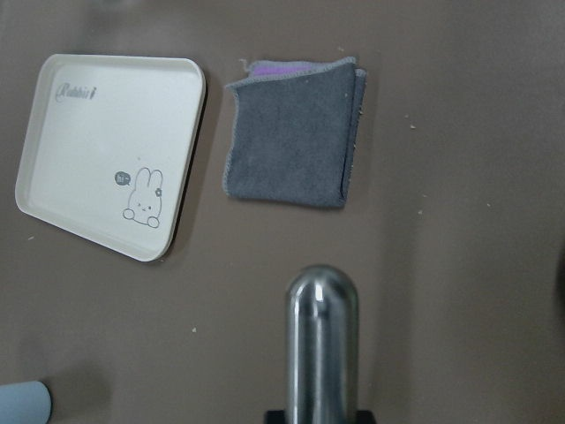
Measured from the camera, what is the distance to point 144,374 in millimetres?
438

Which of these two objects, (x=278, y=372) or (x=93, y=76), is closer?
(x=278, y=372)

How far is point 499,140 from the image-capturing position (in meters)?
0.288

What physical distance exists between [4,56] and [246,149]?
0.520 meters

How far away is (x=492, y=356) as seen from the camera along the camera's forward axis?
279 mm

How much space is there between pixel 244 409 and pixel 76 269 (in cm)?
28.4

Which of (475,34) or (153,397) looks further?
(153,397)

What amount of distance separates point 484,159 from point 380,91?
0.098 metres

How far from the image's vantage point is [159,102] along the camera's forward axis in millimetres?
459

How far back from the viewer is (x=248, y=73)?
0.401 metres

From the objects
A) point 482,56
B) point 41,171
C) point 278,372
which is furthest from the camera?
point 41,171

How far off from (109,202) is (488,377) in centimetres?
42.4

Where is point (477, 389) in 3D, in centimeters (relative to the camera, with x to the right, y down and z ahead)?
(13.3, 12.4, 28.1)

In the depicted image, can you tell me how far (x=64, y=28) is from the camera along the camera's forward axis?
568 millimetres

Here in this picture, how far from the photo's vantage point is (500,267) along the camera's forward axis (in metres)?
0.281

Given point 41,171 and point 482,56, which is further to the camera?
point 41,171

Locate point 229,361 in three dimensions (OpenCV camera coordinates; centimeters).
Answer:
(-5.1, 14.2, 38.5)

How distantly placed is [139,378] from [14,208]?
0.335m

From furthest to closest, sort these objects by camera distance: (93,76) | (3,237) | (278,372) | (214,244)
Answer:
(3,237), (93,76), (214,244), (278,372)

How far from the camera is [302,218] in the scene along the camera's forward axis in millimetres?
360

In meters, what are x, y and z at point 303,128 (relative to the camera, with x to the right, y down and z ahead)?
(0.017, -0.072, 0.356)

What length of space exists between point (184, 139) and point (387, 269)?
0.822 feet

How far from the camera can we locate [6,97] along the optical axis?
63.2 cm
